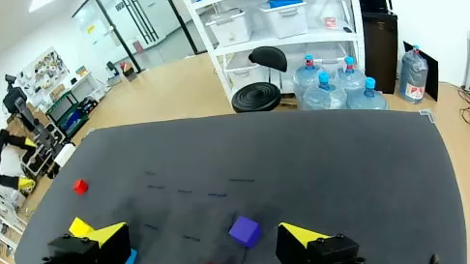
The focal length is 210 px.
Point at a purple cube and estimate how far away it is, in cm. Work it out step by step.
Pixel: (244, 230)
Endpoints: (238, 243), (252, 219)
Size in the image = √((252 - 238)² + (243 - 219)²) = 28 px
Actual size ≈ 3.5 cm
Distance = focal length × actual size / size in the image = 210 × 3.5 / 28 = 26.2 cm
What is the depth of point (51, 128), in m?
2.783
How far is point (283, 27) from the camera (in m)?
1.097
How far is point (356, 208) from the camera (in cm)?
22.6
